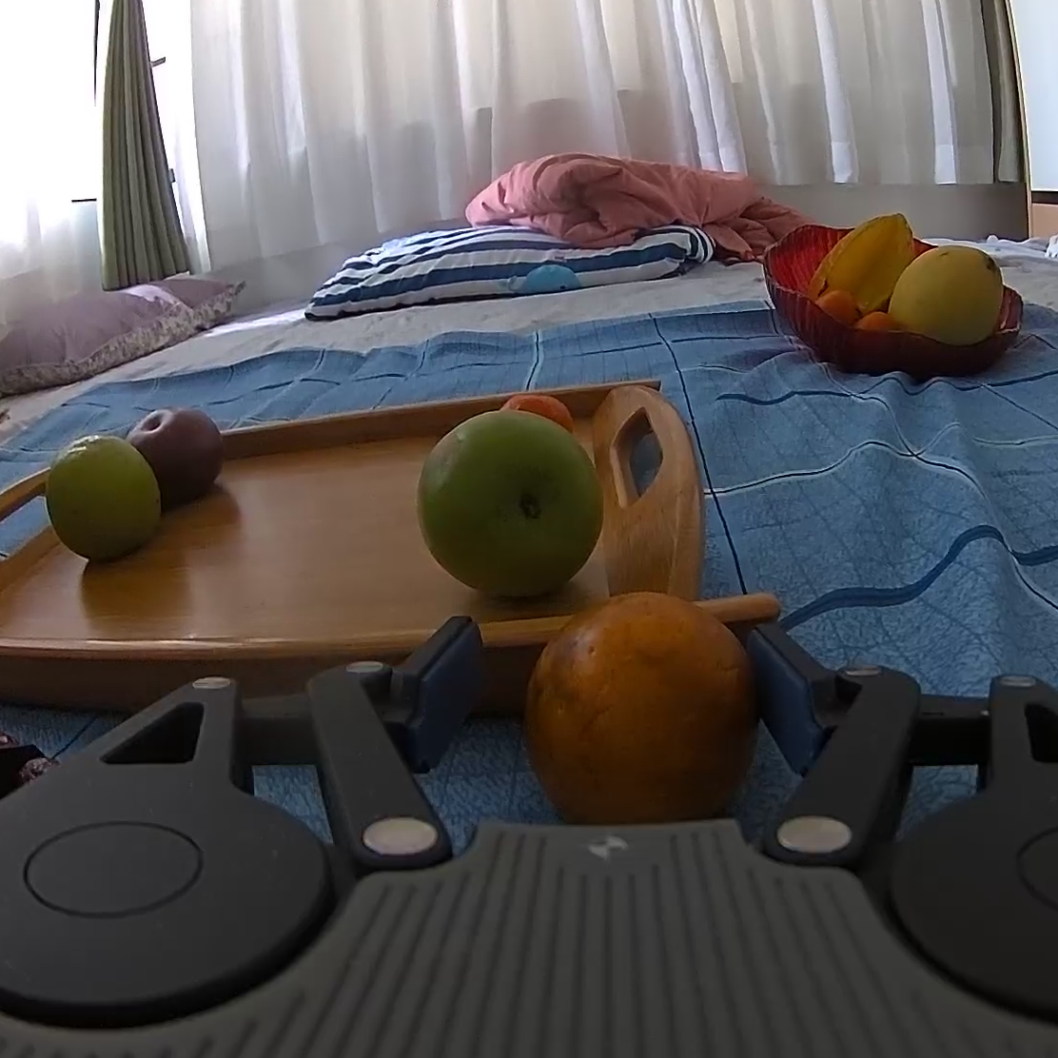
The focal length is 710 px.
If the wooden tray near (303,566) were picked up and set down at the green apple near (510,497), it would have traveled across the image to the right.
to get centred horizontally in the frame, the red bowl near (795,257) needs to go left.
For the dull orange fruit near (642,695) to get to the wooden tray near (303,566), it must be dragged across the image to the left.
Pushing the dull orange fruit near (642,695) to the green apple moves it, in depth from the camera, farther
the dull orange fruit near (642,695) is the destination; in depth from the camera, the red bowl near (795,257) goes closer
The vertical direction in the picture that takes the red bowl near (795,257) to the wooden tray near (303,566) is down.
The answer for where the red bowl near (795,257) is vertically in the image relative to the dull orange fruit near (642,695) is up.
